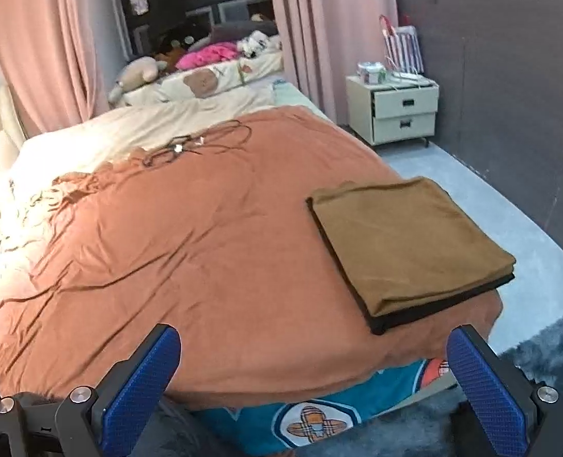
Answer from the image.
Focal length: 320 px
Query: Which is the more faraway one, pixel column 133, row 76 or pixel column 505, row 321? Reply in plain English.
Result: Of pixel column 133, row 76 and pixel column 505, row 321, the one with the larger depth is pixel column 133, row 76.
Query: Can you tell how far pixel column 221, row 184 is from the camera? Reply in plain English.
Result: The estimated depth of pixel column 221, row 184 from the camera is 39.5 inches.
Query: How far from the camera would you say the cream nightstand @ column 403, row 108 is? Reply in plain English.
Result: Looking through the camera, the cream nightstand @ column 403, row 108 is about 66.9 inches away.
